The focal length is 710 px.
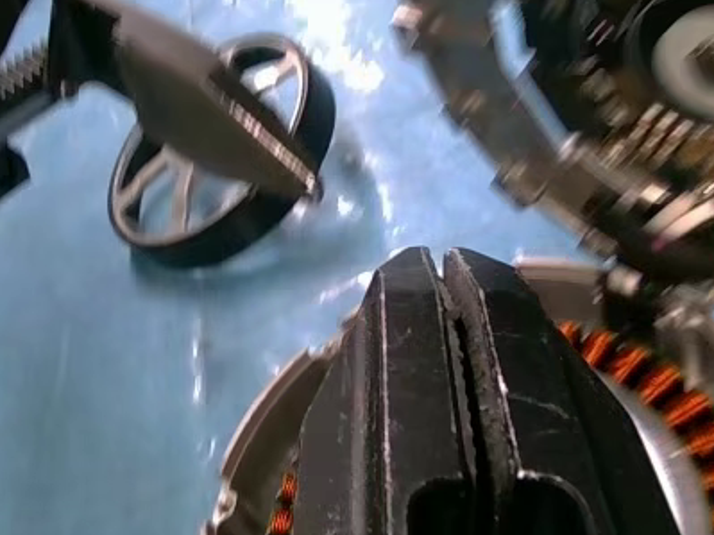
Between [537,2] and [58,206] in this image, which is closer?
[537,2]

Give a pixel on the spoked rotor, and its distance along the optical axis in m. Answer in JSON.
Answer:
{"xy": [212, 238], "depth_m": 0.210}

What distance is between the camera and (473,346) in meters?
0.072

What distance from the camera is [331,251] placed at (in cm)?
20.0

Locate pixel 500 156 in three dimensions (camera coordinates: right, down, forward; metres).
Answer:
(0.024, -0.019, 0.118)

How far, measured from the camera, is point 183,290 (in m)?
0.209

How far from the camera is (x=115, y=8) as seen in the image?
144 millimetres

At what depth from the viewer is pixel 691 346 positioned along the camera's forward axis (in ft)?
0.378

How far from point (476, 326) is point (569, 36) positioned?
4.6 cm

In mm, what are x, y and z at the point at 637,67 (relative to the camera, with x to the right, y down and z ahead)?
(37, -27, 91)

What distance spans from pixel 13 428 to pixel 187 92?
0.110 m

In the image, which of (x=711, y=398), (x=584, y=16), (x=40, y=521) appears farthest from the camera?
(x=40, y=521)

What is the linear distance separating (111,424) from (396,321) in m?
0.129

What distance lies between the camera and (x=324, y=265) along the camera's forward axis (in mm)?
197

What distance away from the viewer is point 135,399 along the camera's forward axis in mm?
185

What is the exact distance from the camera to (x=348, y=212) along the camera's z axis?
0.689ft

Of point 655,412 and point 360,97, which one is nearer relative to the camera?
point 655,412
